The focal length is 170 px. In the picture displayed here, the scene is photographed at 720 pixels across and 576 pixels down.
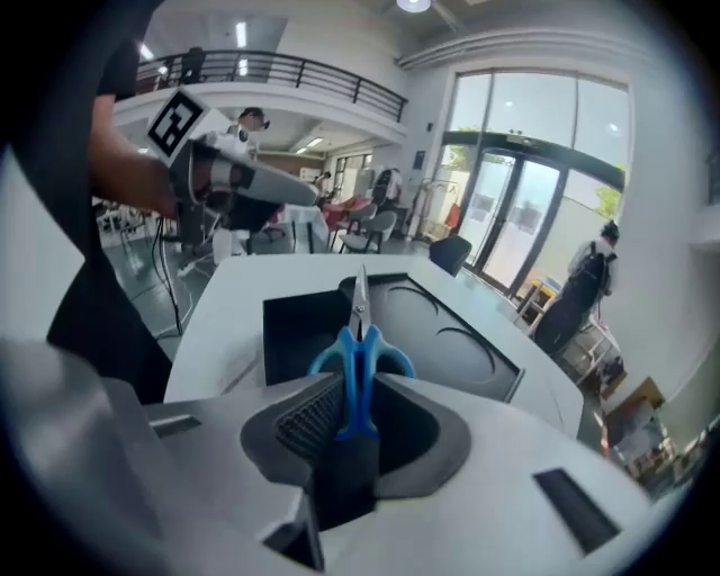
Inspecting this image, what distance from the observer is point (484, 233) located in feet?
9.448

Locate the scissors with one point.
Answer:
[361,338]

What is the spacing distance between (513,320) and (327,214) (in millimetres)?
3395

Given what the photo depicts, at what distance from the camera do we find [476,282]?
2.935 meters

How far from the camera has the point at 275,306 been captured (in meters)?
0.250

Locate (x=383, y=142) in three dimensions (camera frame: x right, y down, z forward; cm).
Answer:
(61.3, -420.8, 398.6)

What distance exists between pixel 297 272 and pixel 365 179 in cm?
510.4

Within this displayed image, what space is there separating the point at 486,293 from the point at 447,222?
1.587 meters

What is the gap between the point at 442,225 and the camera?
141.50 inches

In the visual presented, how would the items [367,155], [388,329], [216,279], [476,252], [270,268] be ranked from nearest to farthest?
1. [388,329]
2. [216,279]
3. [270,268]
4. [476,252]
5. [367,155]

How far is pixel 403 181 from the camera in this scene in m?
3.956

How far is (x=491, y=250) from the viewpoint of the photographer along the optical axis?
9.271 ft

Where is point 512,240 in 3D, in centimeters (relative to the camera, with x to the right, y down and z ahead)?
(275.1, -87.7, 243.8)

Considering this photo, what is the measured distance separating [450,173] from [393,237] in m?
2.047

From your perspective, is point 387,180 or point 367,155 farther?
point 367,155

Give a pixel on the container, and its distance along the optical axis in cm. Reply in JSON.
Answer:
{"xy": [450, 338], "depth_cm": 24.6}

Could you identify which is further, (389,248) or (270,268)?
(389,248)

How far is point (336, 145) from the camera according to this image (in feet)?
16.025

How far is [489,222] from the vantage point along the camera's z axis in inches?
107.31
